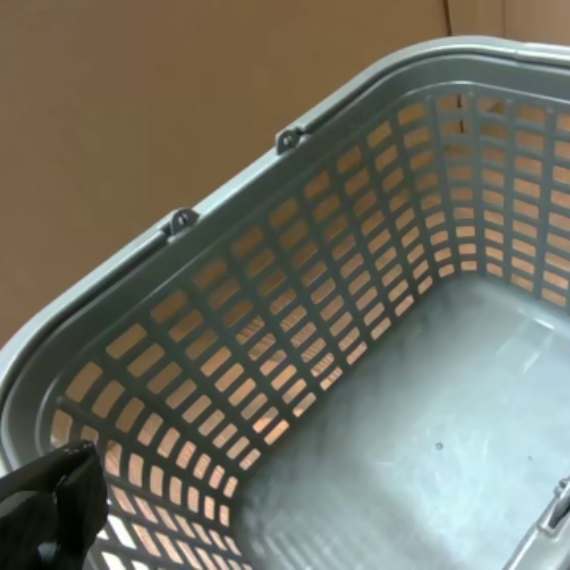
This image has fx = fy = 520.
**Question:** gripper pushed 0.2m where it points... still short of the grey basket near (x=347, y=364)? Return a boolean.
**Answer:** True

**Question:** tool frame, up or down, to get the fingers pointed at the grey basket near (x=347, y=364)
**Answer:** Down

